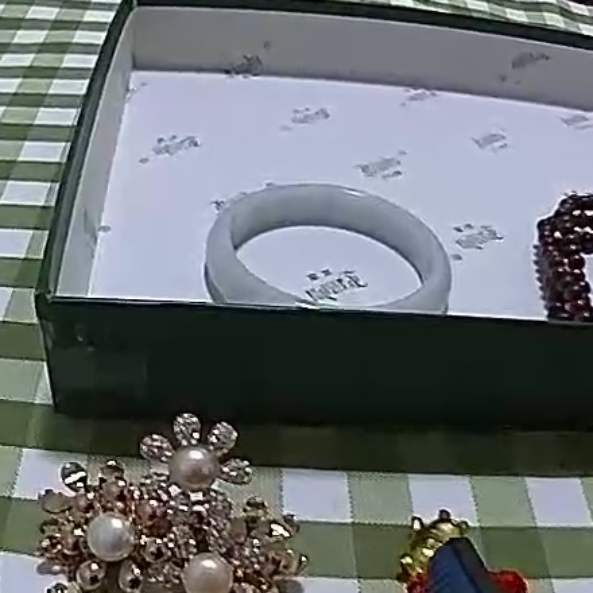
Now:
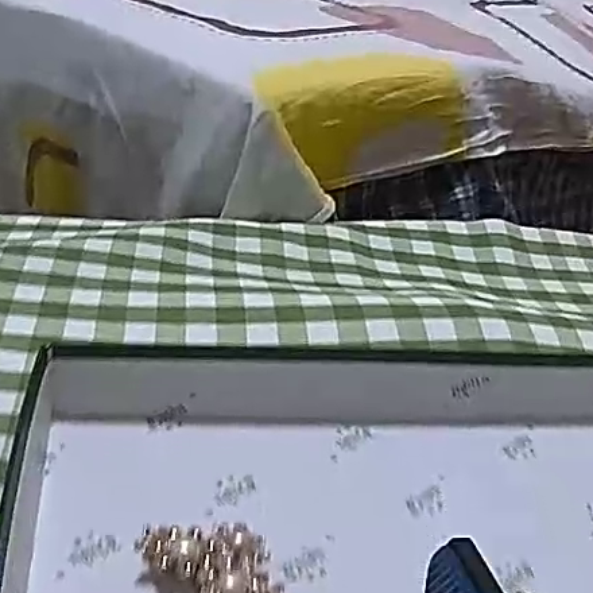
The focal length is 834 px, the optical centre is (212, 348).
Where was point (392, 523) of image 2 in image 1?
[465, 153]
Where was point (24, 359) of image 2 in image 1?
[103, 35]
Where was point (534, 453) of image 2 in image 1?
[590, 126]
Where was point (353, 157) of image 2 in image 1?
out of view
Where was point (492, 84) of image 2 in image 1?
out of view
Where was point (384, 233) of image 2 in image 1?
out of view
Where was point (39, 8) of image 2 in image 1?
out of view
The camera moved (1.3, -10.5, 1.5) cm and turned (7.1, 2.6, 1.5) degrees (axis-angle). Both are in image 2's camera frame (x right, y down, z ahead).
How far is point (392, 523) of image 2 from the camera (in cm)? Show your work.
Match in image 1: (465, 153)
Lens distortion: too large to triangulate
Depth by eye ≈ 29.9 cm
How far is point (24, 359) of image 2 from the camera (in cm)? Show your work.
Match in image 1: (103, 35)
Lens distortion: too large to triangulate
Depth by eye ≈ 37.3 cm
